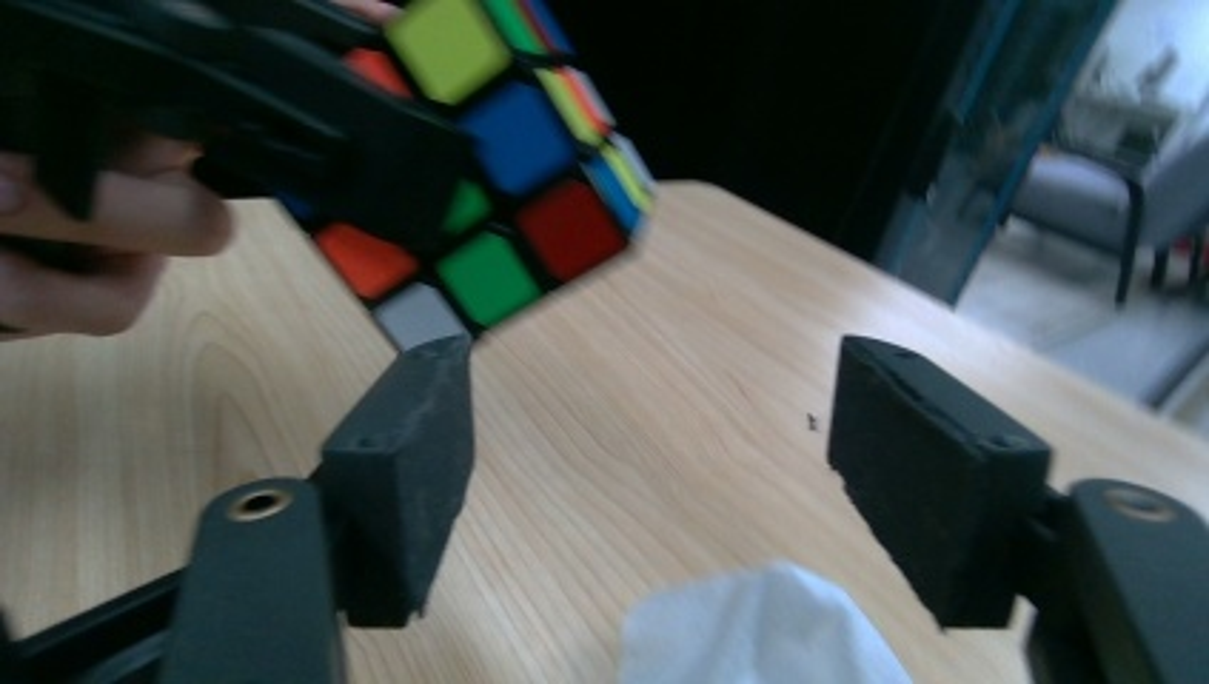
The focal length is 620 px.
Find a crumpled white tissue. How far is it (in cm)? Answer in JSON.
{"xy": [762, 628], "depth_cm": 19.7}
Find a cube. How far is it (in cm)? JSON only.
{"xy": [491, 158], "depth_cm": 11.7}
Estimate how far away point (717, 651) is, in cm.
18.9
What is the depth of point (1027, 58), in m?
1.446
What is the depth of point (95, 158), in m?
0.104
